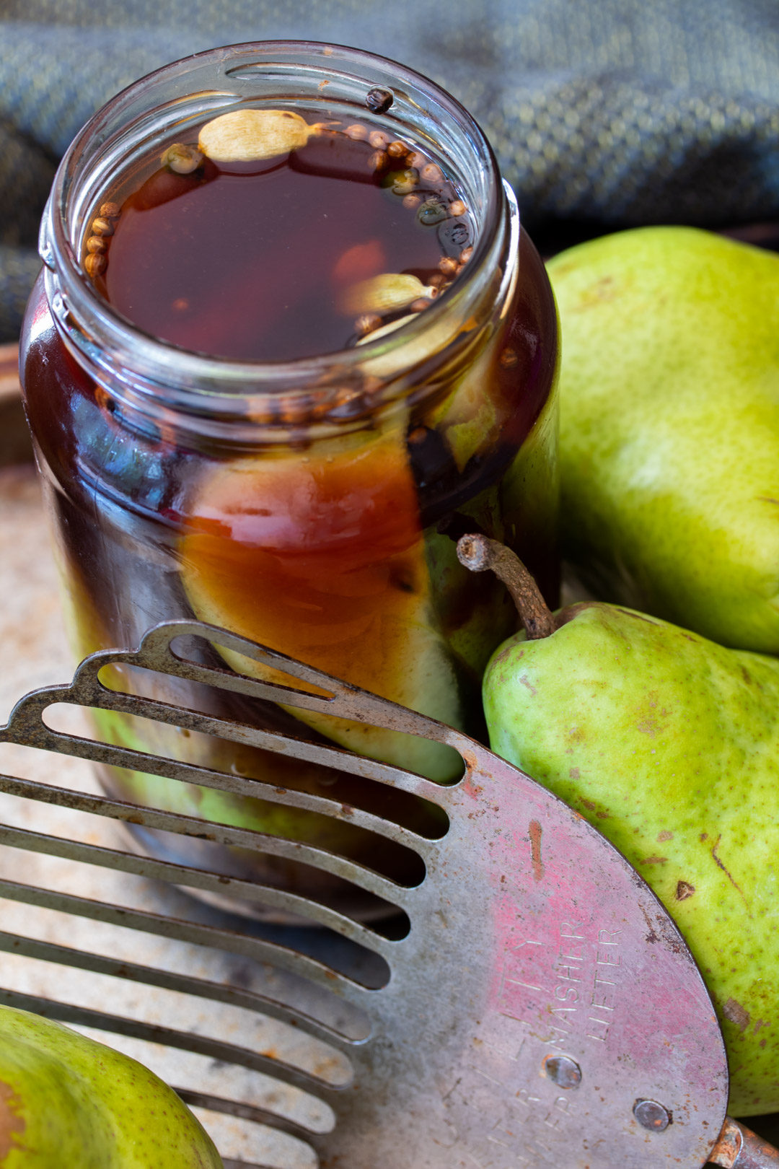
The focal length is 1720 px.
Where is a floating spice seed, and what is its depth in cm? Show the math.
Pixel: (254, 135)
Edge pixels: (197, 141), (324, 126)
Size in pixels = sqrt((324 - 197)**2 + (141 - 126)**2) = 128 px
Real size ~ 2.1 cm
Depth = focal length * real size / size in pixels = 1720 * 2.1 / 128 = 28.2 cm
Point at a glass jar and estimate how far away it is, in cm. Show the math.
Pixel: (296, 469)
Edge pixels: (278, 42), (313, 895)
Size in pixels = sqrt((313 - 278)**2 + (895 - 42)**2) = 854 px
Real size ~ 13.0 cm
Depth = focal length * real size / size in pixels = 1720 * 13.0 / 854 = 26.2 cm
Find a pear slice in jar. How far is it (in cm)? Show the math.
Pixel: (329, 581)
Edge pixels: (241, 458), (459, 771)
Size in pixels = sqrt((459 - 241)**2 + (771 - 458)**2) = 381 px
Real size ~ 5.7 cm
Depth = focal length * real size / size in pixels = 1720 * 5.7 / 381 = 25.7 cm
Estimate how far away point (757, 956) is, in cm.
26.4
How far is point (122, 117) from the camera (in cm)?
28.0
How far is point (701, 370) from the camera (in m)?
0.320
